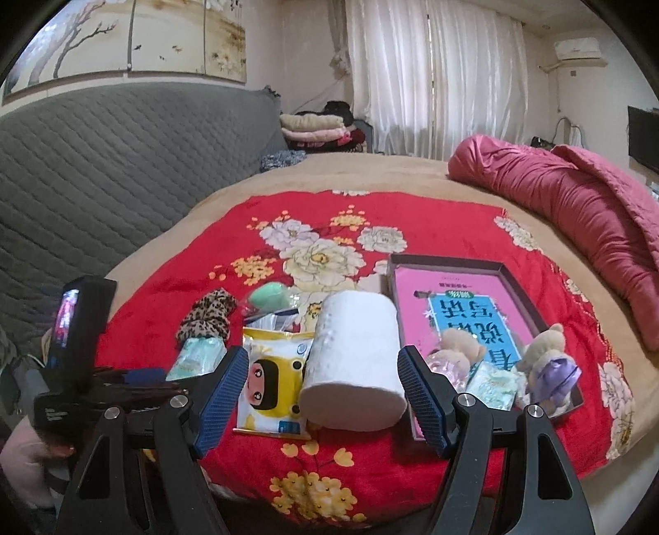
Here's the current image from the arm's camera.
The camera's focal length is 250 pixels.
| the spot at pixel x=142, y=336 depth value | 303 millimeters |
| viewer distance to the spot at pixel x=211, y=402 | 78 millimeters |
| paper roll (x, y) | x=352, y=362 |
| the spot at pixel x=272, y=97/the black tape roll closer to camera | not in this picture |
